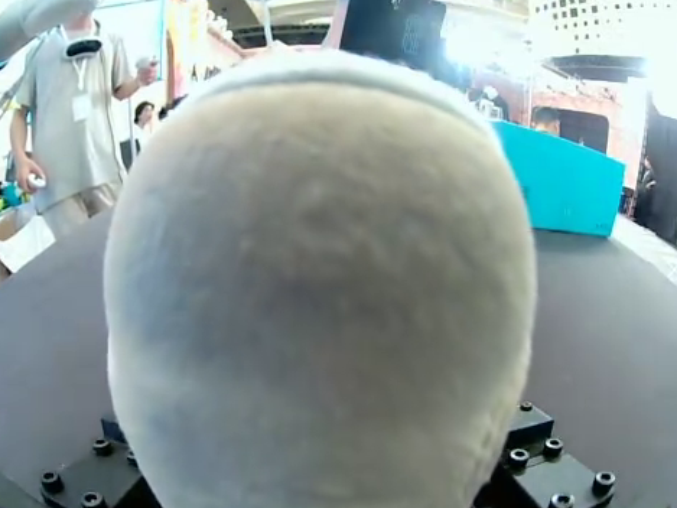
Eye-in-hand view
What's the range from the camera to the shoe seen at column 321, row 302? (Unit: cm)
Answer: Estimated at 3.7 cm.
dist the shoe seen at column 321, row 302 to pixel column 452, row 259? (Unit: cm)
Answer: Just about 1.9 cm.
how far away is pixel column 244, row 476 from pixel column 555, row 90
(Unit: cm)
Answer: About 705.0 cm, straight-line.
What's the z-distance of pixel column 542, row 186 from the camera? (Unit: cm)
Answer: 34.5 cm.
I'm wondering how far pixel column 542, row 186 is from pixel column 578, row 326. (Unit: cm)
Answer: Around 24.5 cm.
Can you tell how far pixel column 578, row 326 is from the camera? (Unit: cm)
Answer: 17.5 cm from the camera.
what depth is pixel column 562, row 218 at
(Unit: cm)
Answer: 36.6 cm, roughly.
